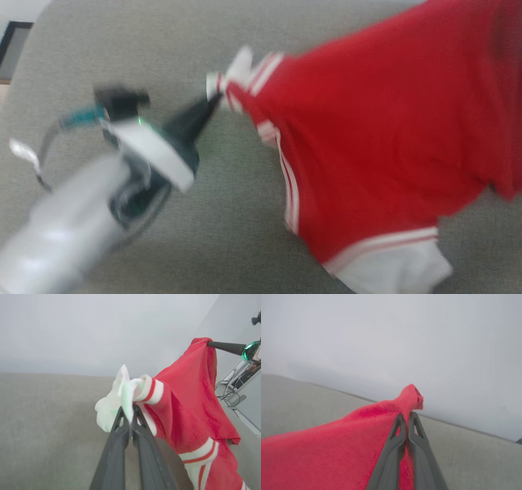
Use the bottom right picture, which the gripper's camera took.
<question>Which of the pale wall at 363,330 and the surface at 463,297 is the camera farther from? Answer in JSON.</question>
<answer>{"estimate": "pale wall at 363,330"}</answer>
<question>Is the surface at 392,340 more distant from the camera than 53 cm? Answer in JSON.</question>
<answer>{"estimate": false}</answer>
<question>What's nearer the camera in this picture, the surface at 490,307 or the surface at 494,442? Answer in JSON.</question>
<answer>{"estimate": "surface at 490,307"}</answer>
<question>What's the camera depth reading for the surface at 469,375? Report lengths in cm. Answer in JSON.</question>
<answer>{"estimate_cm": 35.1}</answer>
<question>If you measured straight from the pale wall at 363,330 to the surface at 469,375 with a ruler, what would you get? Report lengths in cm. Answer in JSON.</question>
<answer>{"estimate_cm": 29.9}</answer>
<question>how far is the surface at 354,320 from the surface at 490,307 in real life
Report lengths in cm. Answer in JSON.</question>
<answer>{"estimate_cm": 29.9}</answer>
